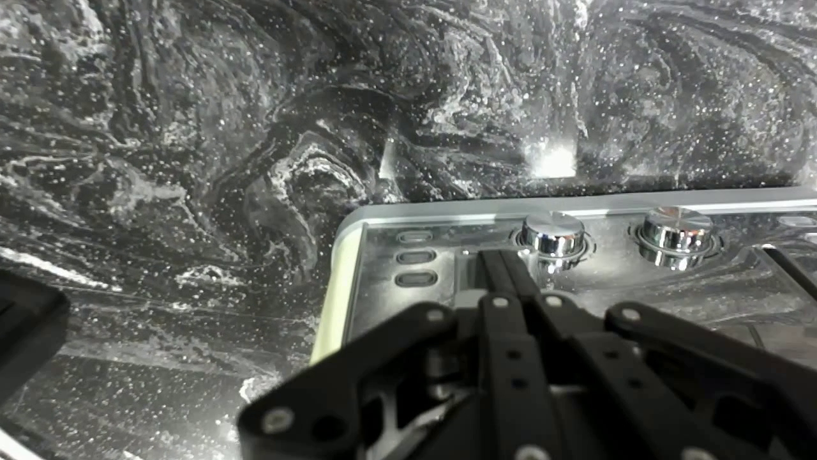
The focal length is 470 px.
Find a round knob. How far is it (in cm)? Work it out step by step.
Pixel: (551, 232)
Edges: (522, 226), (583, 241)
Apparent size = √((583 − 522)² + (241 − 226)²) = 63 px
Physical size ≈ 2.7 cm
Depth = focal length × physical size / apparent size = 470 × 2.7 / 63 = 20.1 cm
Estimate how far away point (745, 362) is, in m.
0.10
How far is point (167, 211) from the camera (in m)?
0.27
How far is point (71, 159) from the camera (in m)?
0.26
